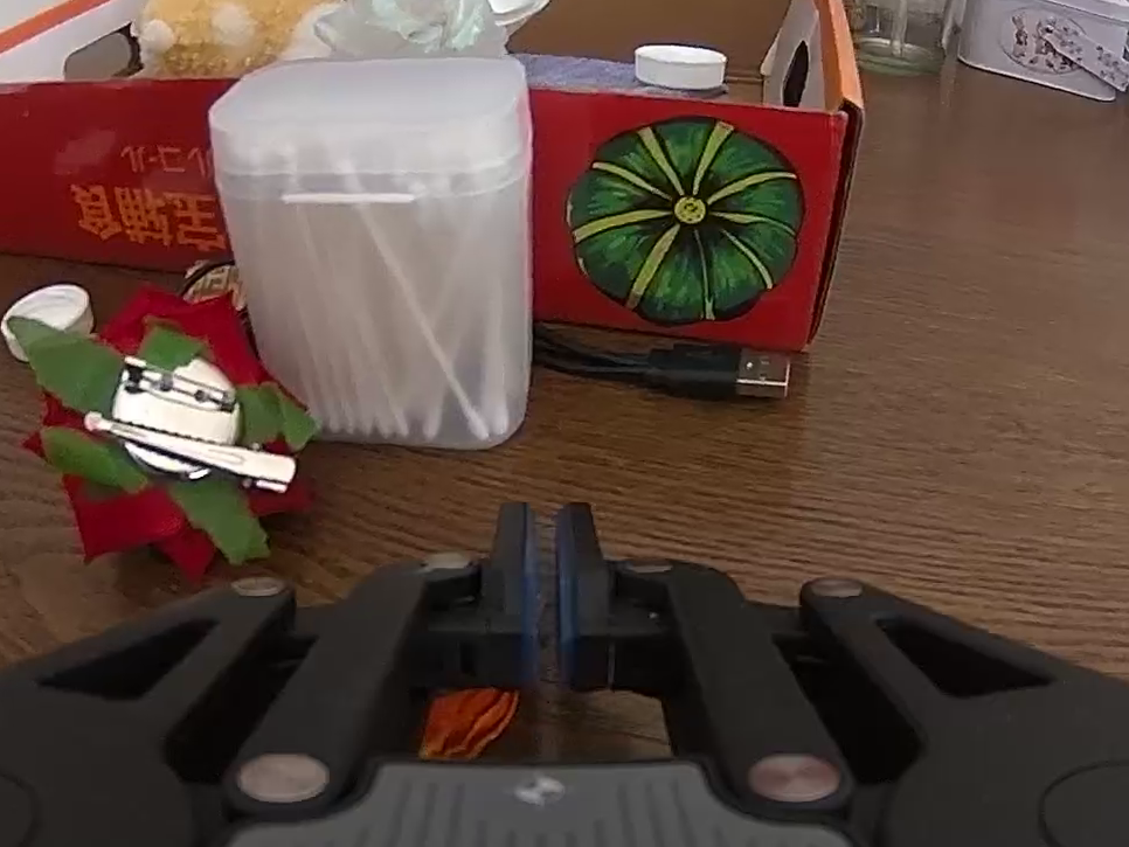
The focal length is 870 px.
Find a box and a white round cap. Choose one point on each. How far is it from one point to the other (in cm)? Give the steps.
Box: pixel (43, 162), depth ≈ 25.7 cm
White round cap: pixel (679, 67), depth ≈ 27.3 cm
Difference in the image plane ≈ 21.5 cm
Depth difference = 27.3 - 25.7 = 1.6 cm
Distance = √(difference in the image plane² + depth difference²) = √(21.5² + 1.6²) = 21.6 cm
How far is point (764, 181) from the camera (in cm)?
20.5
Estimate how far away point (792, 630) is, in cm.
8.5
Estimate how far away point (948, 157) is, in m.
0.35
